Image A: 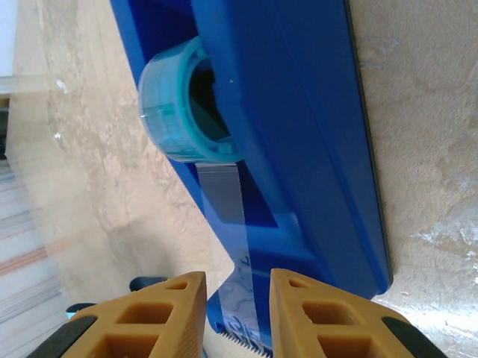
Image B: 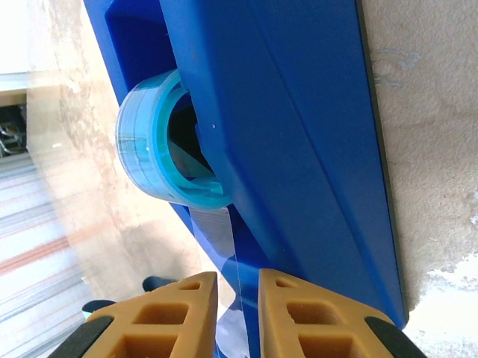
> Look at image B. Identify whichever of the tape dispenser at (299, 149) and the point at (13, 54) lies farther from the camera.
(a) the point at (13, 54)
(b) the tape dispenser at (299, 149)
(a) the point at (13, 54)
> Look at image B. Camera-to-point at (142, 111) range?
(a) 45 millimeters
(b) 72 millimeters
(b) 72 millimeters
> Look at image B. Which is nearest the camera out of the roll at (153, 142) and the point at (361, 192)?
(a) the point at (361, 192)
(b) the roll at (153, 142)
(b) the roll at (153, 142)
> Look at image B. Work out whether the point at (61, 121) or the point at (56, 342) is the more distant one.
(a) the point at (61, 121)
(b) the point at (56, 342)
(b) the point at (56, 342)
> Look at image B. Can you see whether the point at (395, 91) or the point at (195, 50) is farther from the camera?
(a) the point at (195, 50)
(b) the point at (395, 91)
(b) the point at (395, 91)
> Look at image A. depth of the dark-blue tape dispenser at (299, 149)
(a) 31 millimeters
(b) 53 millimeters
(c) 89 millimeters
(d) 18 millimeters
(c) 89 millimeters
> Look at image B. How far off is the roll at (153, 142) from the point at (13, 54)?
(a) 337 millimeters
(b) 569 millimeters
(b) 569 millimeters
